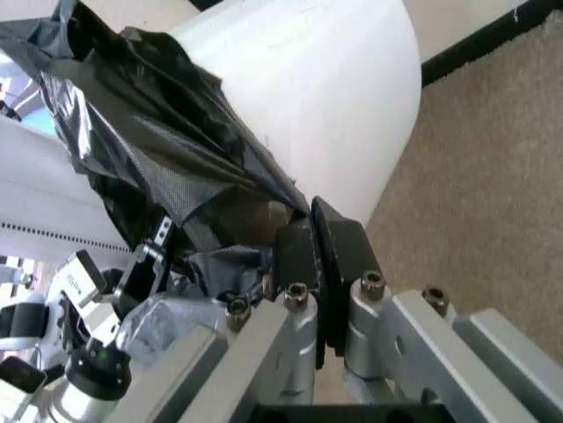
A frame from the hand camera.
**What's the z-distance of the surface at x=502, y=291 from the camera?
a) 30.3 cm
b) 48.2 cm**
b)

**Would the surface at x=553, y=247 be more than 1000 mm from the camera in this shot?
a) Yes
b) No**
b)

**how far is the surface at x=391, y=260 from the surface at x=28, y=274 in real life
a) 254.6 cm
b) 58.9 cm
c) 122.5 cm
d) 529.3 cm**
a)

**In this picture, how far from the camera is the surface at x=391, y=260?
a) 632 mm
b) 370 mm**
a)

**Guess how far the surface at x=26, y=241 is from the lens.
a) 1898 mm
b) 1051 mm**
b)

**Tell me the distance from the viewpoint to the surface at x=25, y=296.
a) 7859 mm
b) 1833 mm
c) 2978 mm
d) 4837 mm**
b)

